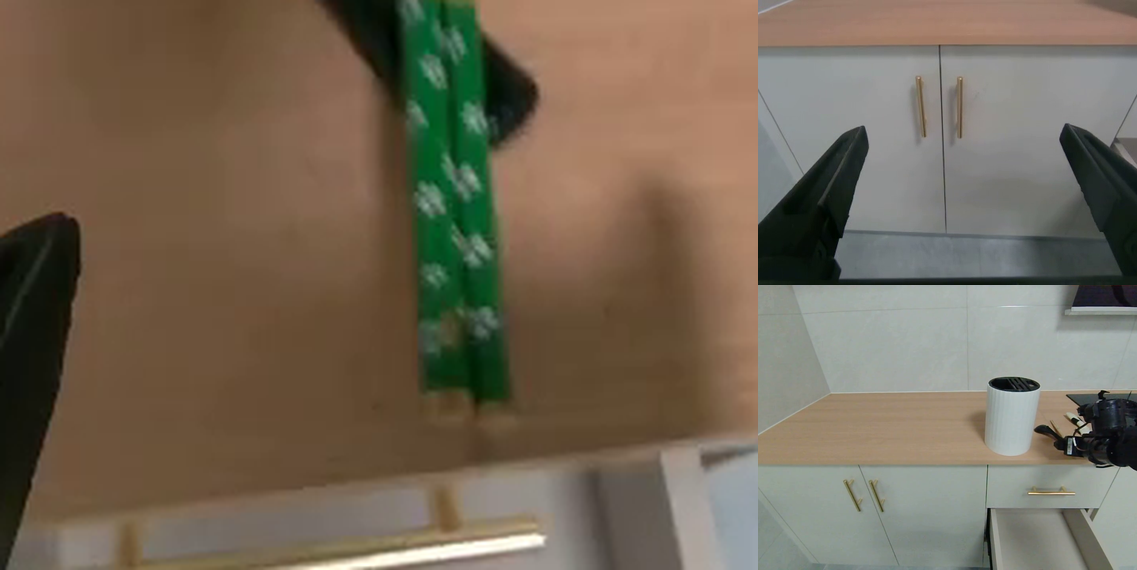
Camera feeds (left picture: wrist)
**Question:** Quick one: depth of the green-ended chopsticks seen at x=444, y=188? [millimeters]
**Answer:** 150 millimeters

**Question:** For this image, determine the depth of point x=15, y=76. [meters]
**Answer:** 0.168 meters

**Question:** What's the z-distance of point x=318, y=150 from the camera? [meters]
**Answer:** 0.161 meters

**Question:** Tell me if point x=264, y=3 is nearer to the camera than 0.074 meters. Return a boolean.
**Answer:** false

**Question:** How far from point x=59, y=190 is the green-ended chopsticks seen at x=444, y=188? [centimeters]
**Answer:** 6.6 centimeters

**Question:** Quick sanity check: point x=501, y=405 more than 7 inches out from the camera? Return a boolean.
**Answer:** false

